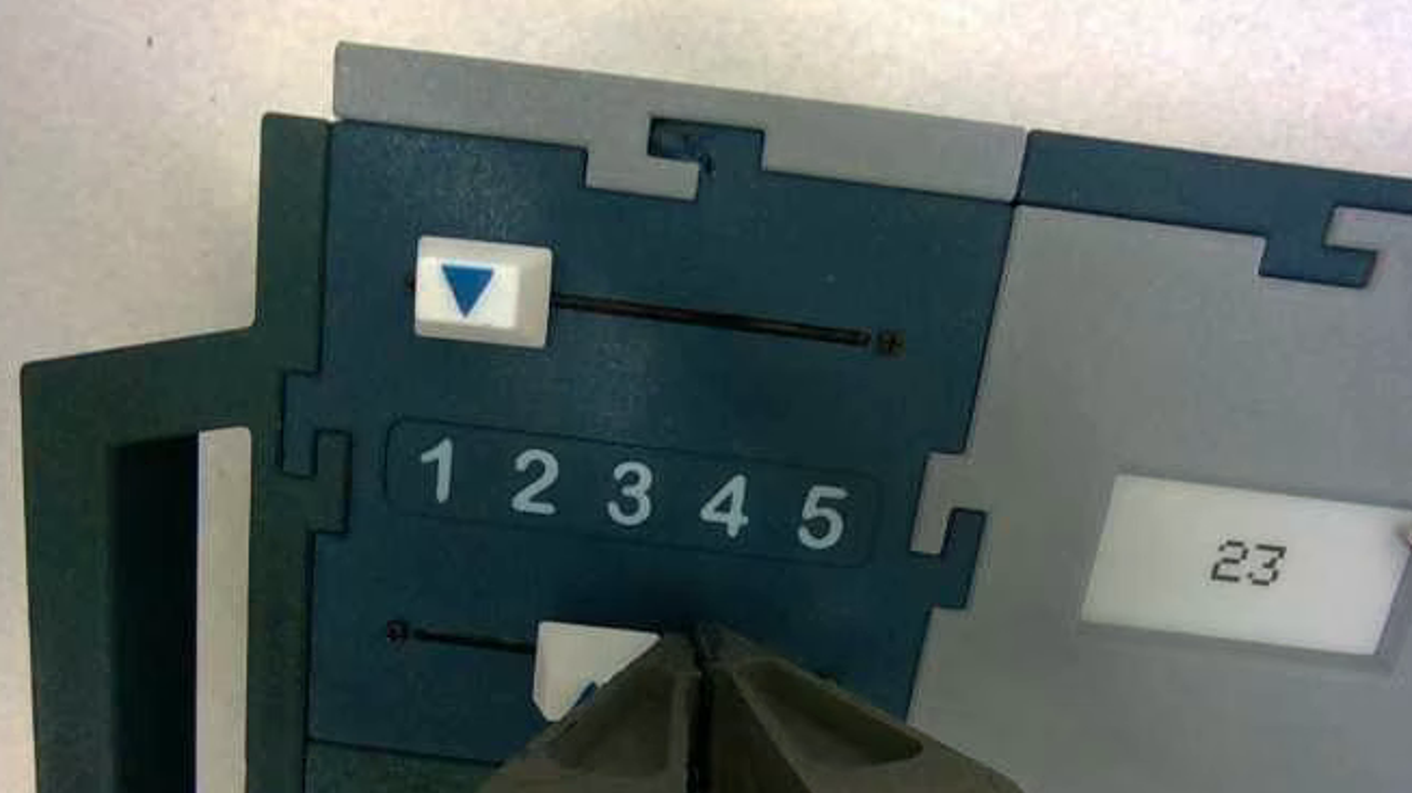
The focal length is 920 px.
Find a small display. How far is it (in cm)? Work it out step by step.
Position in the image: (1229, 562)
Endpoints: (1098, 546), (1396, 584)
Size in the image = sqrt((1396 - 1098)**2 + (584 - 546)**2) = 300 px
Real size ~ 4.9 cm
Depth = focal length * real size / size in the image = 920 * 4.9 / 300 = 15.0 cm
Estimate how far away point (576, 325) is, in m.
0.138
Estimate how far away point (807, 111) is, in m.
0.131
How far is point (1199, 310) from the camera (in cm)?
13.6
